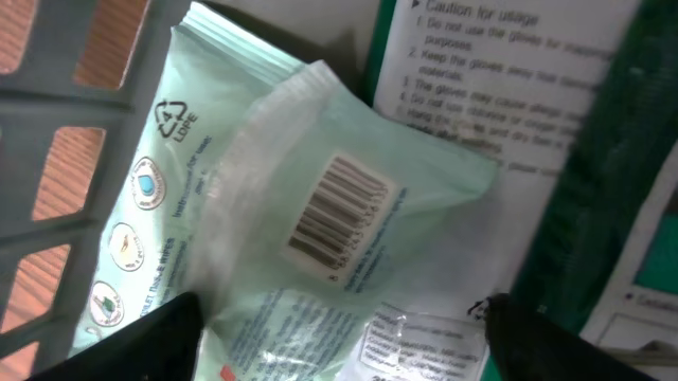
What about the pale teal wipes packet at <337, 186>, within 9 centimeters of the jaw tips?
[A] Yes
[B] No
=> A
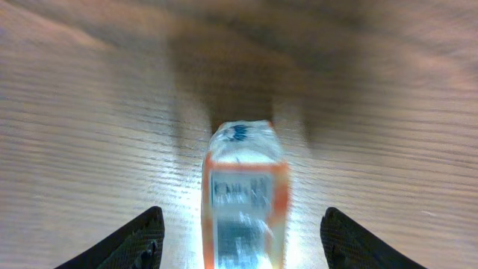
What about the orange-and-white Kleenex tissue pack, within 7.3 centimeters of the jaw tips?
[A] Yes
[B] No
=> A
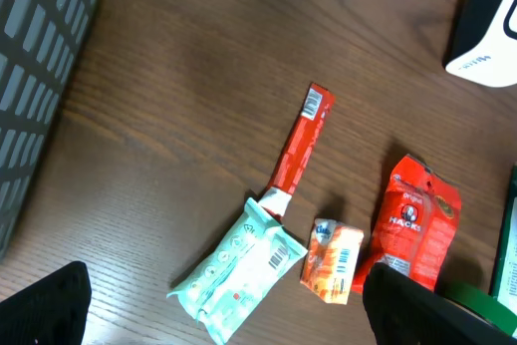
What about the package at <417, 219>, within 20 centimeters of the jaw tips?
[A] Yes
[B] No
=> B
